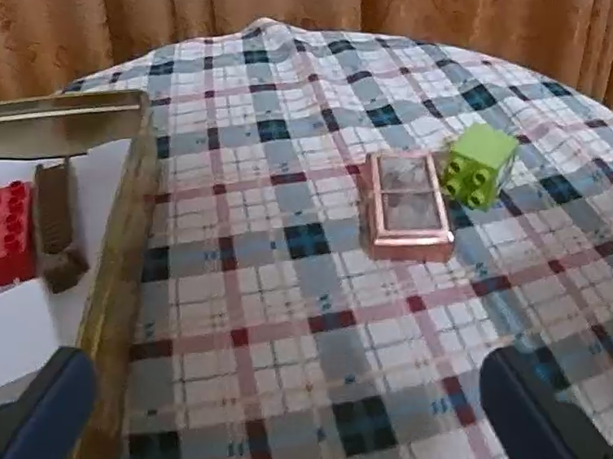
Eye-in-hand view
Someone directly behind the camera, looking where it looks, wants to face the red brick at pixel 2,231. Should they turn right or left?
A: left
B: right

A

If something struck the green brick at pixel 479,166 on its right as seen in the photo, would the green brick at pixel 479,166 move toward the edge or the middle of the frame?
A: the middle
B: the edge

A

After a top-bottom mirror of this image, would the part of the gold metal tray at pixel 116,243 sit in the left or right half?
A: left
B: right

A

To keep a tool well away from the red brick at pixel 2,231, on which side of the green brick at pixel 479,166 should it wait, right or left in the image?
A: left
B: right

B

